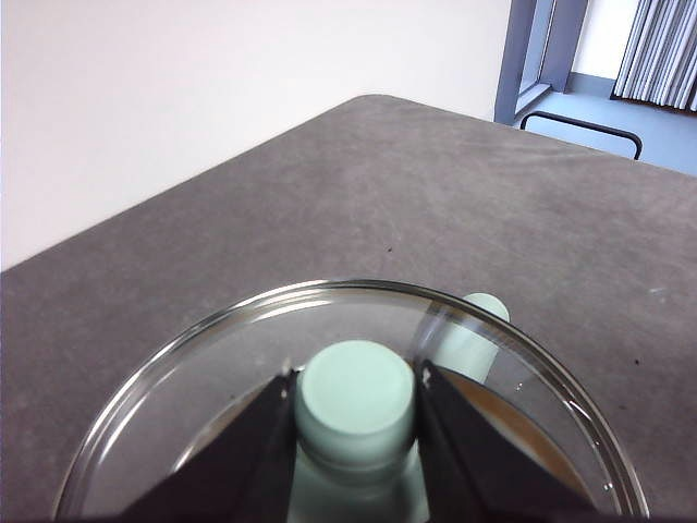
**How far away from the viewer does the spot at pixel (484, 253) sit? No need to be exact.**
0.51 m

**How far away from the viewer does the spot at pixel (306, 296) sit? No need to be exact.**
0.19 m

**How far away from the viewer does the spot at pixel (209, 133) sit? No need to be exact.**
0.62 m

